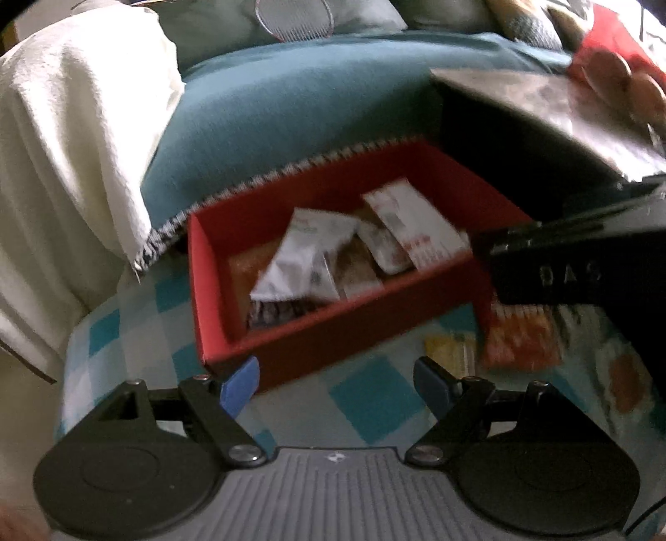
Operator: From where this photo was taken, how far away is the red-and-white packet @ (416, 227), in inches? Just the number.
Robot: 11.2
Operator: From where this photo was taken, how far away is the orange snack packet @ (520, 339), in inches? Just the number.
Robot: 8.5
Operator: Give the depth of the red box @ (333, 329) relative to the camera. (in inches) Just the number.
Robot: 8.1
